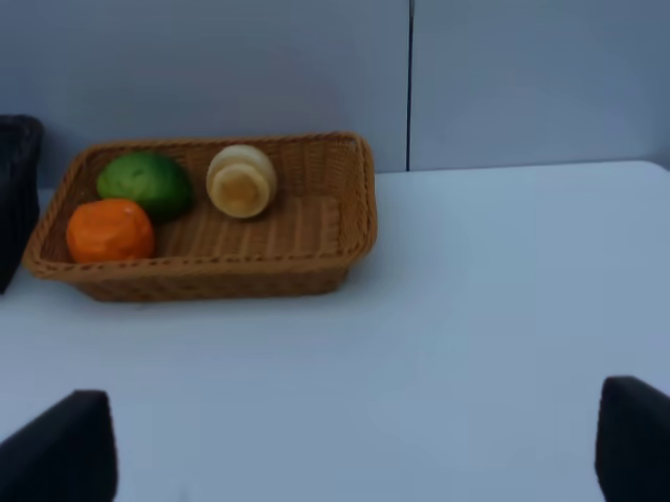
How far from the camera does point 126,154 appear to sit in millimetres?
622

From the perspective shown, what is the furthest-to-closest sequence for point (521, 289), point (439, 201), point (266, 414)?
1. point (439, 201)
2. point (521, 289)
3. point (266, 414)

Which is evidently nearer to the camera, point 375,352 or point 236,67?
point 375,352

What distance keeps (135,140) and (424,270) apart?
0.329 m

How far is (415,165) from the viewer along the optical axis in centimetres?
70.9

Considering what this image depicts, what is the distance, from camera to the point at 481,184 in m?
0.684

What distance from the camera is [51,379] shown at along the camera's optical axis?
0.519 metres

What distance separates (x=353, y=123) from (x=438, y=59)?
0.357 feet

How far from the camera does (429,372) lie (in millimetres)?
499

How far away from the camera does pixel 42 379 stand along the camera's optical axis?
0.520 meters

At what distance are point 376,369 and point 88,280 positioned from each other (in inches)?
9.66

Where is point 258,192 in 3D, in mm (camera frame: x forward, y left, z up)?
(611, 73, 61)

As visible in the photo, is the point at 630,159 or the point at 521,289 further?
the point at 630,159

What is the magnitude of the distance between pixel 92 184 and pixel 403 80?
1.104ft

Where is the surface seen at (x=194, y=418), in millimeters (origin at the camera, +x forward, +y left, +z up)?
(481, 106, -124)

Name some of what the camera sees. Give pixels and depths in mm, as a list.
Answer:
- light basket (210,276): 517 mm

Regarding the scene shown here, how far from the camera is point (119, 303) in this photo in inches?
22.81

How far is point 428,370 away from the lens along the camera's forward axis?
19.73 inches
